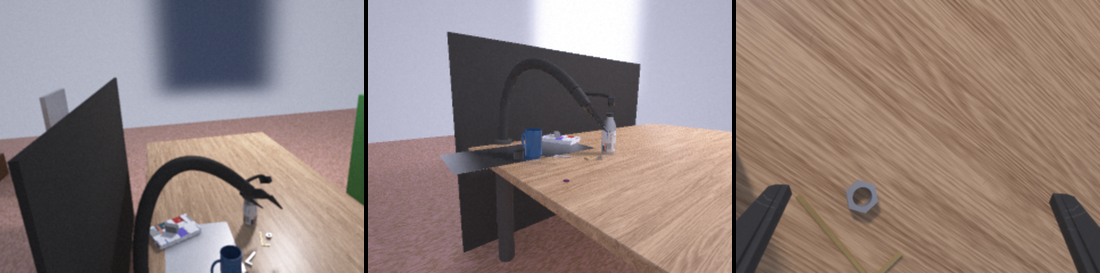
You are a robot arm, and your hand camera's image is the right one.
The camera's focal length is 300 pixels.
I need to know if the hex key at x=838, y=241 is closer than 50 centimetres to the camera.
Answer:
Yes.
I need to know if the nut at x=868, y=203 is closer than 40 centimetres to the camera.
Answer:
Yes.
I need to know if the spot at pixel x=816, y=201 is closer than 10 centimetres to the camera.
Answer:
No.
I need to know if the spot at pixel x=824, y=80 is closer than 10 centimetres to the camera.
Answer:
No.
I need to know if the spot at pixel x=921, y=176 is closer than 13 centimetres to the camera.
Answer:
No.
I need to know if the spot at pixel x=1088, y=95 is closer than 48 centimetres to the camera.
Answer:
Yes.
